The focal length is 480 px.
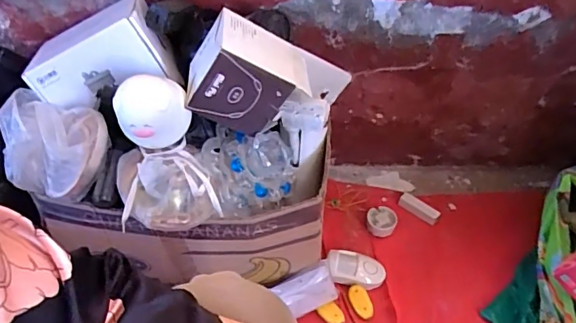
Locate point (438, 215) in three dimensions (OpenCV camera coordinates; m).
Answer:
(0.300, 0.109, 0.969)

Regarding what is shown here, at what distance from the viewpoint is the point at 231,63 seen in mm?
583

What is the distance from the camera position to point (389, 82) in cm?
89.4

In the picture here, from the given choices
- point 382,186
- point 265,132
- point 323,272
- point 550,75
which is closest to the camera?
point 265,132

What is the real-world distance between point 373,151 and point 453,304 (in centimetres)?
34.5

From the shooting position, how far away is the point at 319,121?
0.67m

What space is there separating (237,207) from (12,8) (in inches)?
22.61

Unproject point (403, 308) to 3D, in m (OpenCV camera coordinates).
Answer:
(0.201, 0.259, 0.843)

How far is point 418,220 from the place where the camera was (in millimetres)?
972

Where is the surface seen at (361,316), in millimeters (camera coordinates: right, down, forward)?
(124, 265, 819)

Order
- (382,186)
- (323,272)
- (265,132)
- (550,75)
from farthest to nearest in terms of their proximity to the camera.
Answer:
(382,186) > (550,75) > (323,272) > (265,132)

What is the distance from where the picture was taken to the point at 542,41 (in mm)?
834

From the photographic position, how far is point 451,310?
837 millimetres

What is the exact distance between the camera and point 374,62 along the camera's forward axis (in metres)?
0.86

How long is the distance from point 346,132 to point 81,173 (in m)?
0.54

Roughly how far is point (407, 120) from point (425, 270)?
29.4cm

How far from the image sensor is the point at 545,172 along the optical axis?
105.2cm

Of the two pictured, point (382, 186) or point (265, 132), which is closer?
point (265, 132)

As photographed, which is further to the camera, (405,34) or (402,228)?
(402,228)

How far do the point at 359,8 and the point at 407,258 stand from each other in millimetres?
465

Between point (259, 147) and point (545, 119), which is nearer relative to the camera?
point (259, 147)

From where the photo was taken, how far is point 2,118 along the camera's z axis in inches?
25.07

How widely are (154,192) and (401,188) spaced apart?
2.012 ft
